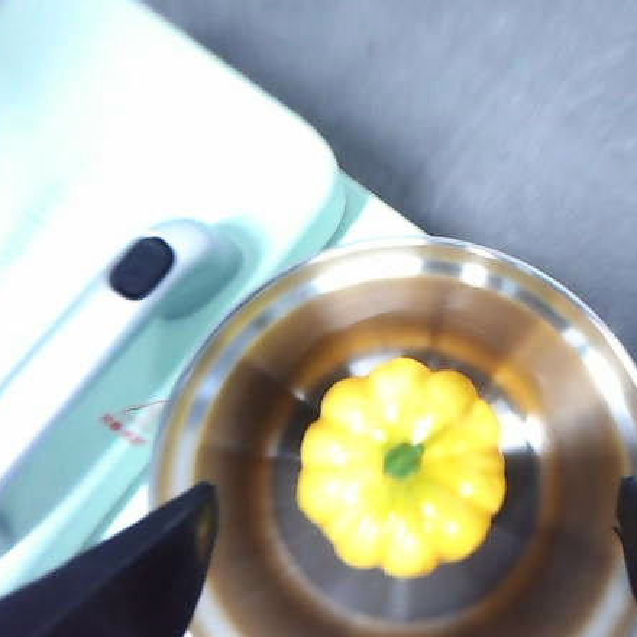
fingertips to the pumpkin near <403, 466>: 10 centimetres.
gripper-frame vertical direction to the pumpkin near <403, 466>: Down.
